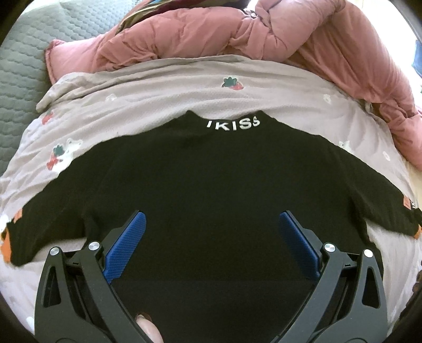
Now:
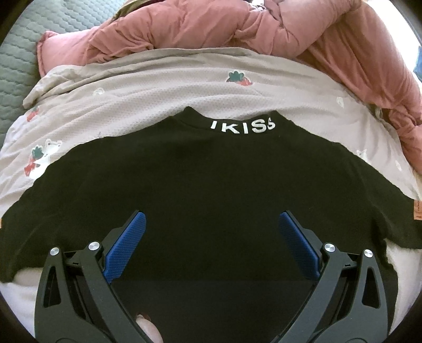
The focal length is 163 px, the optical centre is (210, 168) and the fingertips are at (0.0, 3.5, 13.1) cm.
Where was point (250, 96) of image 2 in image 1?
[240, 99]
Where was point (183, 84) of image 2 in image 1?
[185, 91]
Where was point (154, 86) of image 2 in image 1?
[160, 93]
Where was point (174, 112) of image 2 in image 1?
[177, 115]
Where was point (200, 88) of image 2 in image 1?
[199, 94]
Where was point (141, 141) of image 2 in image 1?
[151, 140]
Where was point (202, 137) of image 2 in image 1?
[200, 135]
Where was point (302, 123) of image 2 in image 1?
[285, 119]
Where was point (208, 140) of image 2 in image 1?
[205, 137]
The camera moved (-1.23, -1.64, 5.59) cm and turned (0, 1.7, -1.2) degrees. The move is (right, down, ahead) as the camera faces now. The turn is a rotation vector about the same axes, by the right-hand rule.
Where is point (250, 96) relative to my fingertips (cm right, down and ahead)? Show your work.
In image 1: (240, 99)
Lens distortion: small
Corrected for the turn = (240, 99) rotated by (0, -1.7, 1.2) degrees = (236, 100)
Shift in x = 236 − 250 = -14 px
Pixels from centre = 236 − 210 = 26 px
Depth = (focal length × move right − pixels from centre × move ahead) ÷ shift = (163 × (-1.23) − 26 × 5.59) ÷ (-14) = (-200.49 − 145.34) ÷ (-14) = -345.83 ÷ (-14) = 24.7 cm
Right of the camera ≈ 6.6 cm
Down from the camera ≈ -11.9 cm
From the fingertips = (right, down, depth) − fingertips = (6.6, -11.9, 24.7) − (0.0, 3.5, 13.1) = (6.6, -15.4, 11.6) cm
If I closed now, would that point be between the fingertips? no
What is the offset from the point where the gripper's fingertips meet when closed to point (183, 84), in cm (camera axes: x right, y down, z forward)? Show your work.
In image 1: (185, 91)
Lens distortion: too large to triangulate
Depth by eye ≈ 25.9 cm
Right of the camera ≈ -4.8 cm
Down from the camera ≈ -14.8 cm
From the fingertips = (right, down, depth) − fingertips = (-4.8, -14.8, 25.9) − (0.0, 3.5, 13.1) = (-4.8, -18.3, 12.8) cm
If I closed now, would that point be between the fingertips? no
